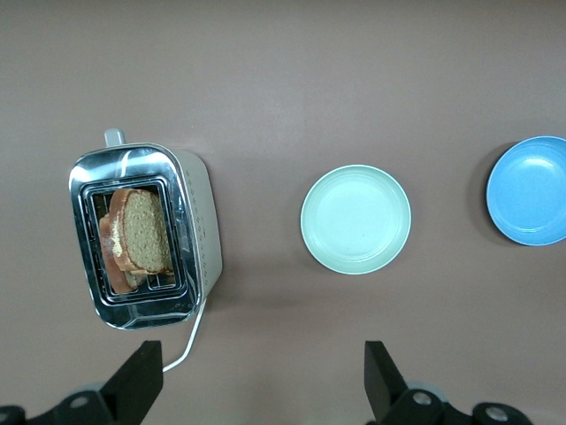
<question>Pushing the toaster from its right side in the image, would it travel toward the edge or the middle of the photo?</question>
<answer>The edge</answer>
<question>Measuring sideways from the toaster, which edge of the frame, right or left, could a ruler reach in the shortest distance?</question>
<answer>Left</answer>
